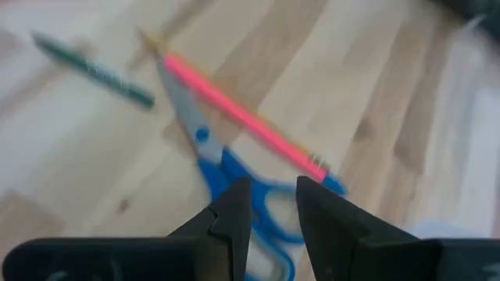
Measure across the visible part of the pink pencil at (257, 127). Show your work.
True size ≈ 18.1 cm
Edge pixels: (164, 57), (344, 193)
Size in the image = √((344 - 164)² + (193 - 57)²) = 226 px
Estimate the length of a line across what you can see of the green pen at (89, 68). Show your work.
True size ≈ 9.2 cm
Edge pixels: (34, 38), (153, 103)
Size in the image = √((153 - 34)² + (103 - 38)²) = 136 px
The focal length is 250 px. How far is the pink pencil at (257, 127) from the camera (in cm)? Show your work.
Depth = focal length · true size / size in the image = 250 · 18.1 / 226 = 20.0 cm
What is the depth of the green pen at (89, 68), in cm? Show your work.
Depth = focal length · true size / size in the image = 250 · 9.2 / 136 = 16.9 cm
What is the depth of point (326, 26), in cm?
27.2
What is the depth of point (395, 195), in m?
0.230
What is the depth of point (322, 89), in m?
0.242
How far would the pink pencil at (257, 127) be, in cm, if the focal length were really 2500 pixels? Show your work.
Depth = focal length · true size / size in the image = 2500 · 18.1 / 226 = 200.2 cm
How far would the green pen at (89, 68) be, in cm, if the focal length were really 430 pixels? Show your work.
Depth = focal length · true size / size in the image = 430 · 9.2 / 136 = 29.1 cm
